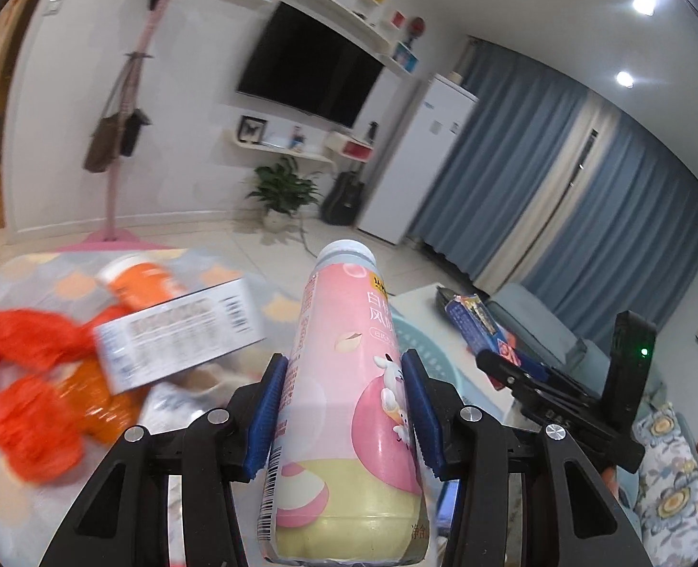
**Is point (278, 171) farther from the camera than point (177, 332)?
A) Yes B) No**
A

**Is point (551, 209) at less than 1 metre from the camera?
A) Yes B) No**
B

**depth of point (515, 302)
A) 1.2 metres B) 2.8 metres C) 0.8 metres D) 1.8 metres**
D

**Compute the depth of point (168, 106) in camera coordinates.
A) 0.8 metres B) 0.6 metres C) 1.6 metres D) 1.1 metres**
D

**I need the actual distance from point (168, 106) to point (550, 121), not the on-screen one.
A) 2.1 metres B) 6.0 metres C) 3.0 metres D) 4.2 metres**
C

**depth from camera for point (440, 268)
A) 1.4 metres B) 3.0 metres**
B

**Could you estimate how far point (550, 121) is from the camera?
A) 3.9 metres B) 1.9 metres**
B

